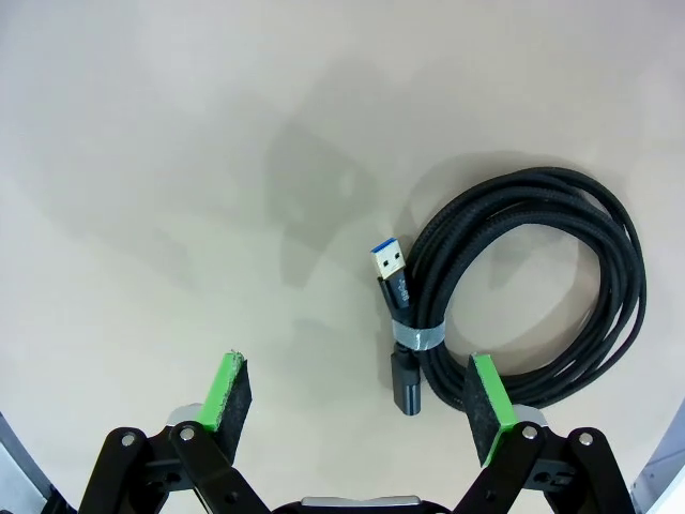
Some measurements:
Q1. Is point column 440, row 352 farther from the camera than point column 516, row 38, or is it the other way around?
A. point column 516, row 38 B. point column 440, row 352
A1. B

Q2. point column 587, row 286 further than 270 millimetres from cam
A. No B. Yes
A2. A

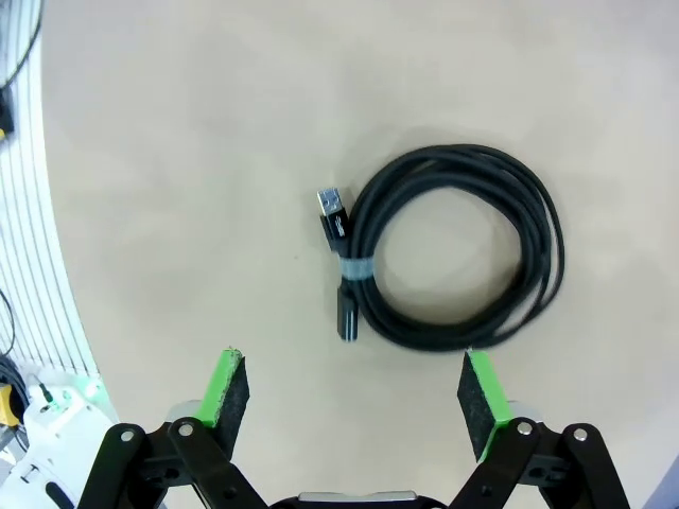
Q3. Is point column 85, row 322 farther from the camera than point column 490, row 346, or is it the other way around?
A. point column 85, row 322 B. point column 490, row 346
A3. A

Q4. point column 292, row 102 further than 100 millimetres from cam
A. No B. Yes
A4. B

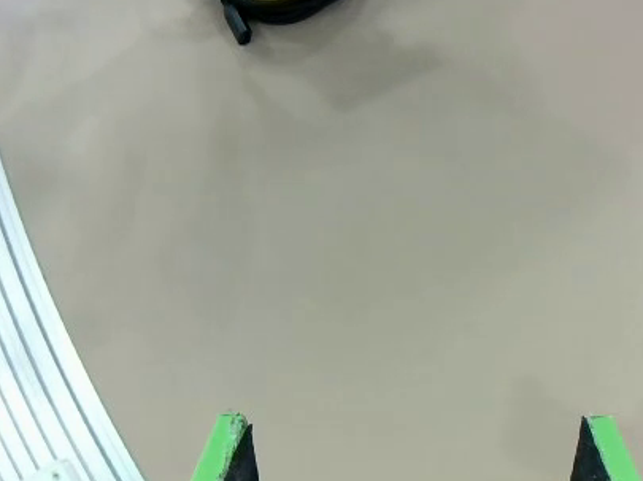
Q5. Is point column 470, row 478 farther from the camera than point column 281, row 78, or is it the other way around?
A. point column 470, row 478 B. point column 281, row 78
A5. B

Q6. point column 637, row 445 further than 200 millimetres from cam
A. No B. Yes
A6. B

